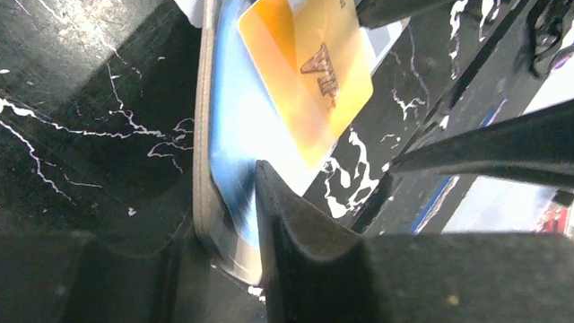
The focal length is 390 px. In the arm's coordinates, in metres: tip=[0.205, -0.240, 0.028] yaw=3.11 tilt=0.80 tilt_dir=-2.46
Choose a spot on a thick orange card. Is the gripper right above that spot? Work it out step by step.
Thick orange card: at (298, 26)
Where the gripper would land: (233, 166)
Offset right in the image ≈ 0.024 m
Offset up in the image ≈ 0.051 m
Image right, in the arm's axes = (cos(yaw), sin(yaw)) = (cos(3.11), sin(3.11)) = (-1.000, 0.032)
Image up, in the arm's axes = (-sin(yaw), cos(yaw)) = (-0.032, -1.000)
Move = offset right · image right + offset up · image up = 0.024 · (-1.000, 0.032) + 0.051 · (-0.032, -1.000) = (-0.026, -0.050) m
Goal = tip + move = (0.205, -0.240) + (-0.026, -0.050) = (0.179, -0.290) m
Distance to move = √((-0.026)² + (-0.050)²) = 0.056 m
Lined up (within 0.02 m)? 0.056 ≥ 0.02, so no
